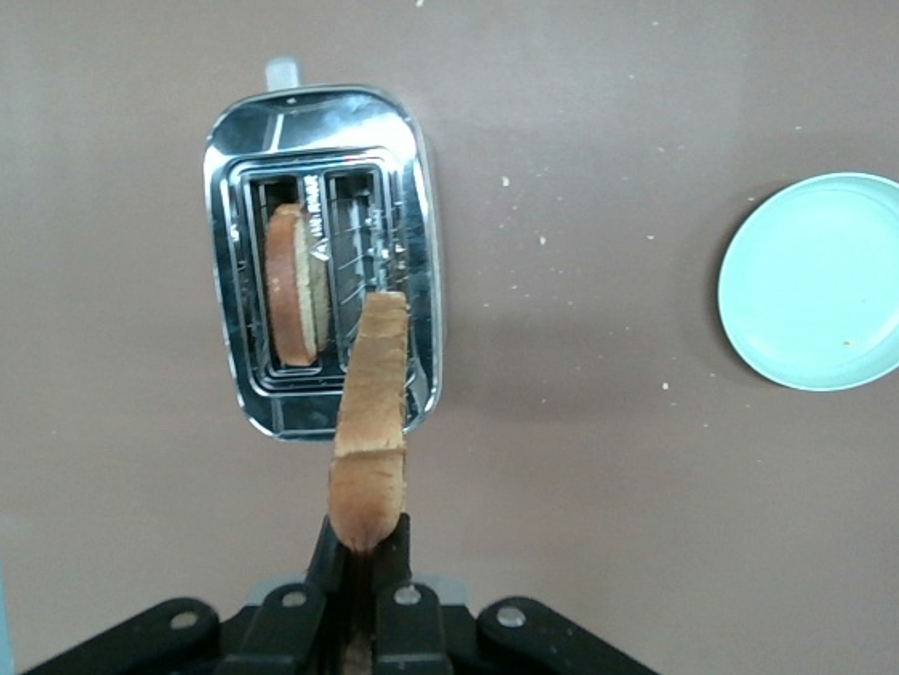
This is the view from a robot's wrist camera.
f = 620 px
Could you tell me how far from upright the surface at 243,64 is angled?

about 90°

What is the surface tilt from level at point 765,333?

about 5°

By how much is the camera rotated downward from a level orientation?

about 76°

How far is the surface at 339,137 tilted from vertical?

about 88°

